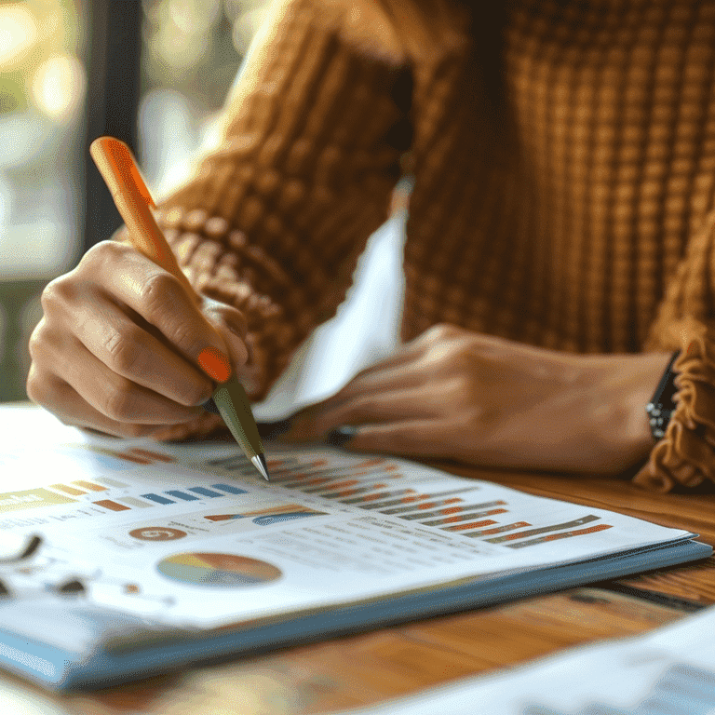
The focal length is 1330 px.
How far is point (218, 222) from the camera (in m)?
0.694
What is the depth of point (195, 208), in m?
0.709
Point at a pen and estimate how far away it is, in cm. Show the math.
Pixel: (162, 254)
Opposite edges: (101, 137), (265, 478)
Size in the image = √((265 − 101)² + (478 − 137)²) = 378 px
Real size ≈ 14.9 cm
Distance from the camera = focal length × real size / size in the image = 1330 × 14.9 / 378 = 52.4 cm
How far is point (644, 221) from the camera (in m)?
0.728
